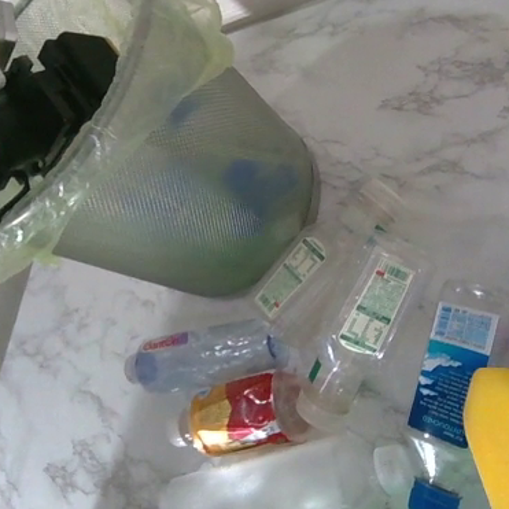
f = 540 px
How far does the arm still need to advance before the fingertips are even with the blue label?

22.1 cm

side-to-side offset of the bottle located at [192, 360] from fingertips

left: 2.0 cm

How far does the hand need to go straight ahead to be even with the bottle located at [192, 360]?

33.3 cm

By how much, and which way, is the blue label off to the side of the gripper?

right: 16.9 cm

